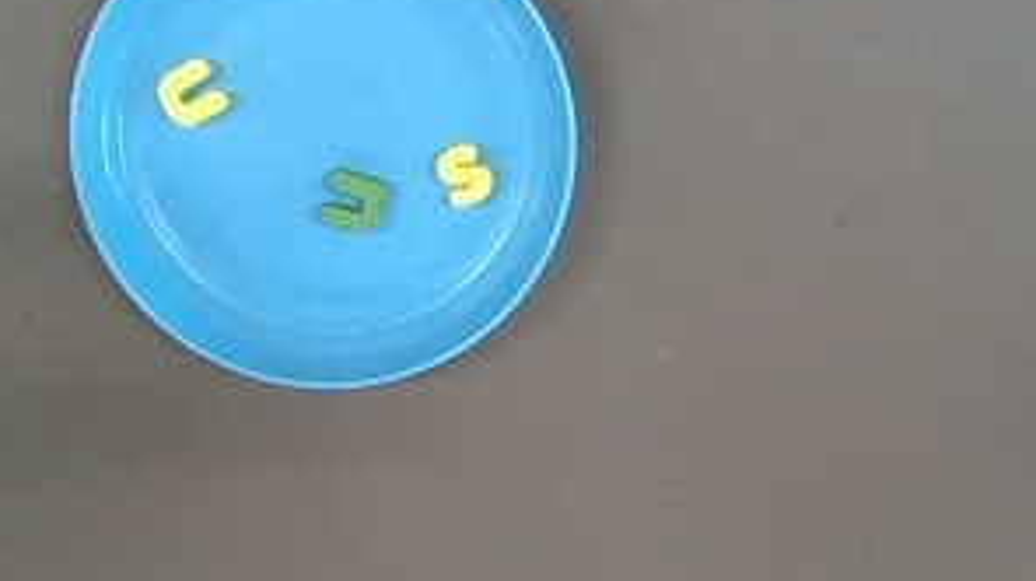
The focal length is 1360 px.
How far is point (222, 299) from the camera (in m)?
0.556
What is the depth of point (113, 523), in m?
0.583
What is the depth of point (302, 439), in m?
0.579
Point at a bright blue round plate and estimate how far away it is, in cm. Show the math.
Location: (323, 110)
Endpoints: (71, 138), (575, 138)
Span in the image = 575 - 71 = 504 px
Physical span ~ 19.8 cm
Distance = focal length * physical span / span in the image = 1360 * 19.8 / 504 = 53.4 cm
